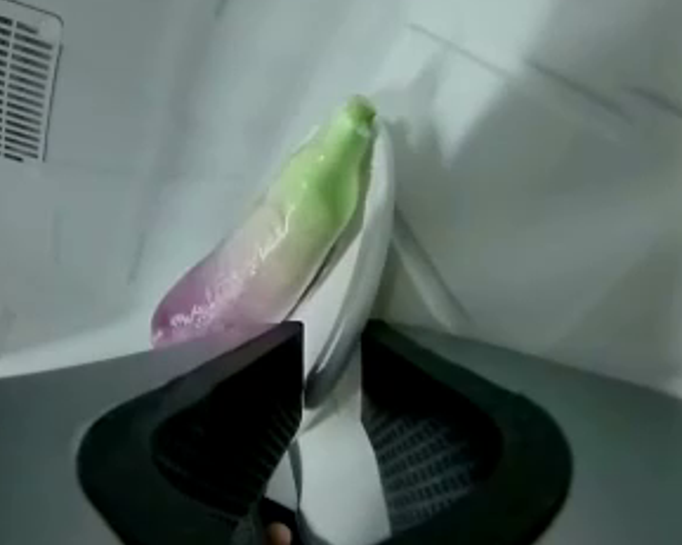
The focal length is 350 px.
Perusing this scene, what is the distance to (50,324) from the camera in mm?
245

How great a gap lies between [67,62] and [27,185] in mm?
91

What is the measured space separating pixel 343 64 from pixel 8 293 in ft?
0.994

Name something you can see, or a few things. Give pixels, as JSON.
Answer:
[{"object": "eggplant", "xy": [272, 234]}]

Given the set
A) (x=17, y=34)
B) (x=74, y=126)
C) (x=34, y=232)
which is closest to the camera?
(x=17, y=34)

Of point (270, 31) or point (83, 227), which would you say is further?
point (83, 227)

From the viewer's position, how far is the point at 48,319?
245mm

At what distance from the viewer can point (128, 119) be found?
0.544 ft

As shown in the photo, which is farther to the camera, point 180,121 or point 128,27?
point 180,121

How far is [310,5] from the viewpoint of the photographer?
0.138m

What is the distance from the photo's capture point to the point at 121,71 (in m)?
0.144

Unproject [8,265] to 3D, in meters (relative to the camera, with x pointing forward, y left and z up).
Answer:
(0.218, 0.252, -0.014)

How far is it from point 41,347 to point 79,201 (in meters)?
0.126

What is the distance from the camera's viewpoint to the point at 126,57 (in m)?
0.139

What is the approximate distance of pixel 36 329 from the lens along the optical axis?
23.6 centimetres

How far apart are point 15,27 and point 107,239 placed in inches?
5.92

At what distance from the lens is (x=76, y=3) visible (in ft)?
0.361

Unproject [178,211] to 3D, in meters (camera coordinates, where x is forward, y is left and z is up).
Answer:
(0.222, 0.108, 0.036)
